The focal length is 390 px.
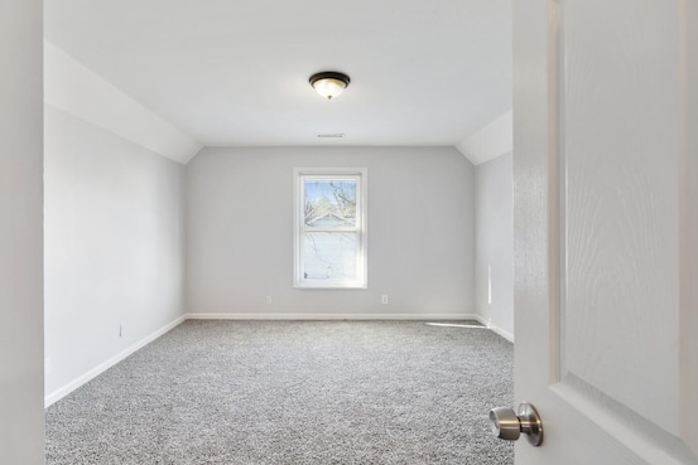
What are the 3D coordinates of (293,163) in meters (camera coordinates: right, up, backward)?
(-0.76, 0.93, -5.28)

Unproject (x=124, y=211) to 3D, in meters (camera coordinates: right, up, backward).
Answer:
(-2.16, 0.20, -3.67)

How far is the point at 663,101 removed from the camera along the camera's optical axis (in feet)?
1.31

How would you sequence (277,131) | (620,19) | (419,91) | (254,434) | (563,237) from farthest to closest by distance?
(277,131) → (419,91) → (254,434) → (563,237) → (620,19)

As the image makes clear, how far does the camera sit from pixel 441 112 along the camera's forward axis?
12.8 feet

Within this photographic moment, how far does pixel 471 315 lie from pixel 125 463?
174 inches

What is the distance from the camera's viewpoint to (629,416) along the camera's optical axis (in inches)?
17.8

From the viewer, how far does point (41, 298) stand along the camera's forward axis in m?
0.68

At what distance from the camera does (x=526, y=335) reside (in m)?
0.69

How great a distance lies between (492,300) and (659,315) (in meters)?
4.73

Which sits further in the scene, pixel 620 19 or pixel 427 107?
pixel 427 107

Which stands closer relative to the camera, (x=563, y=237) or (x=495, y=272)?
(x=563, y=237)

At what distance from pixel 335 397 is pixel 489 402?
3.54 ft

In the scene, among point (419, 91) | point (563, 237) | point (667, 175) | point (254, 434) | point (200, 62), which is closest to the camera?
point (667, 175)

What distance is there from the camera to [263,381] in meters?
3.07

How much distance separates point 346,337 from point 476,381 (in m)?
1.66

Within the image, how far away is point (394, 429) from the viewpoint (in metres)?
2.33

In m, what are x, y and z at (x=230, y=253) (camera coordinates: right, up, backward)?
(-1.61, -0.29, -5.20)

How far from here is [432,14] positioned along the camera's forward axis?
2137 mm

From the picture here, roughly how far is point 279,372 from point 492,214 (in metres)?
3.12

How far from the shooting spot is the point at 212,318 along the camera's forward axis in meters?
5.17

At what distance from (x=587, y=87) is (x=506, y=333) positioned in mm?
4408

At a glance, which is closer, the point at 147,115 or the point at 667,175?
the point at 667,175
